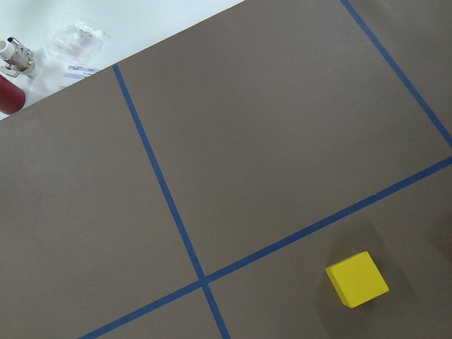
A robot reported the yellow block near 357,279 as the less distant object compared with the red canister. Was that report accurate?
Yes.
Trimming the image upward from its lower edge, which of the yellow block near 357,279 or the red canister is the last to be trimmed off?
The red canister.
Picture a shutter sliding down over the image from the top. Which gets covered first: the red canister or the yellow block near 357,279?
The red canister.
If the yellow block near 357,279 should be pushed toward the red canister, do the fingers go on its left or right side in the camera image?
Right.
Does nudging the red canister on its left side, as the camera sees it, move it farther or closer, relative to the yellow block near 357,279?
Closer.
